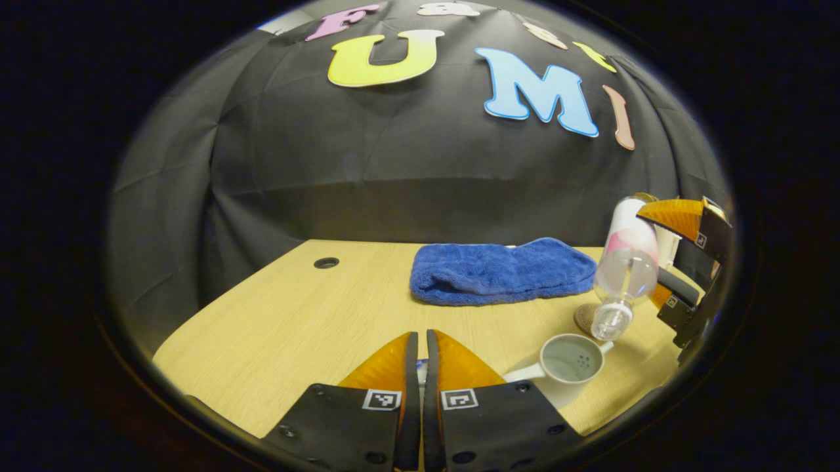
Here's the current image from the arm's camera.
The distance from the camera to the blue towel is 324 mm.
